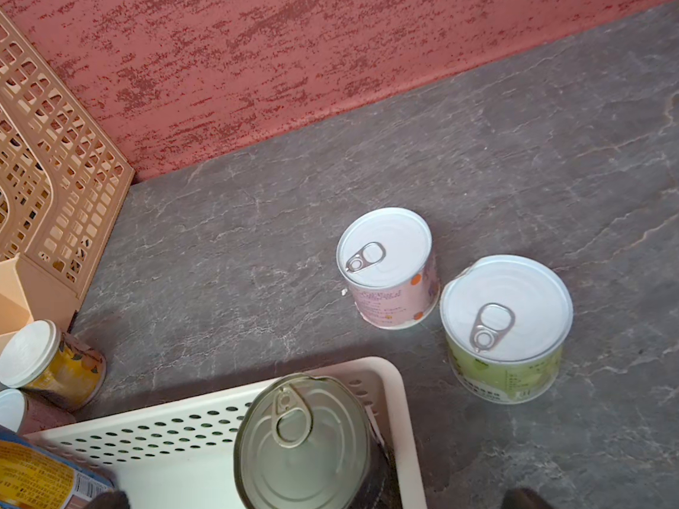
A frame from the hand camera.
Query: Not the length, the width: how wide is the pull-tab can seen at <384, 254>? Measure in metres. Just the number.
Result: 0.070
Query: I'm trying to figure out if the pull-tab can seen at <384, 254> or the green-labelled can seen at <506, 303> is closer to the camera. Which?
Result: green-labelled can
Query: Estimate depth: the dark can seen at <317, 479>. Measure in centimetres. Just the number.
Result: 19.1
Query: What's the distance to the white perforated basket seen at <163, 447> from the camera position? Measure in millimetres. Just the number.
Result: 322
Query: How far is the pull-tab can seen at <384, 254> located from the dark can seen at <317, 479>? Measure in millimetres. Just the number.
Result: 174
